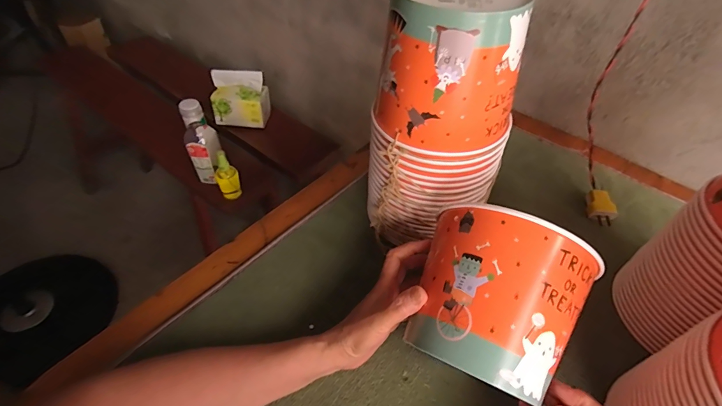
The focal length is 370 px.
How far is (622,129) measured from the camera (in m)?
0.656

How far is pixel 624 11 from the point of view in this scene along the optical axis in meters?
0.566

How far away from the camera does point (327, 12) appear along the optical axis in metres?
0.965

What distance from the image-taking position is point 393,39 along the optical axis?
0.352m

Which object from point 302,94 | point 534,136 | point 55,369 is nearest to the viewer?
point 55,369

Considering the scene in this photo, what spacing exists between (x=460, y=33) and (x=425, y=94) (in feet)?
0.199

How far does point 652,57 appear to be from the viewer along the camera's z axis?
57.3 cm

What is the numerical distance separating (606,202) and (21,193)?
5.905ft

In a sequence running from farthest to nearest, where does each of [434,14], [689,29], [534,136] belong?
[534,136], [689,29], [434,14]

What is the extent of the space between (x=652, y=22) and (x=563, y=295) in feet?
1.690

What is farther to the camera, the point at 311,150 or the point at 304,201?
the point at 311,150

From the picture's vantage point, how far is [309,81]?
118.3 centimetres

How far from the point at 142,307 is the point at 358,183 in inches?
12.94

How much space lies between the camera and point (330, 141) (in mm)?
992

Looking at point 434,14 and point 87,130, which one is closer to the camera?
point 434,14

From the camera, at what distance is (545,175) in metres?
0.617

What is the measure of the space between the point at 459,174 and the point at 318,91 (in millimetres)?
860

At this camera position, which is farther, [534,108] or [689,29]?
[534,108]

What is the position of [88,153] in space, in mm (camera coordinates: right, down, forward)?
(-1031, -187, 1462)

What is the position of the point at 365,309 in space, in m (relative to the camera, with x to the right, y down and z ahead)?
(0.005, 0.108, 0.373)

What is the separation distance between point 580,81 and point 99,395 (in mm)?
791

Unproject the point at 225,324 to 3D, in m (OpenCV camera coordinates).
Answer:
(-0.153, 0.138, 0.426)

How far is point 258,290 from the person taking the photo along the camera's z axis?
455mm
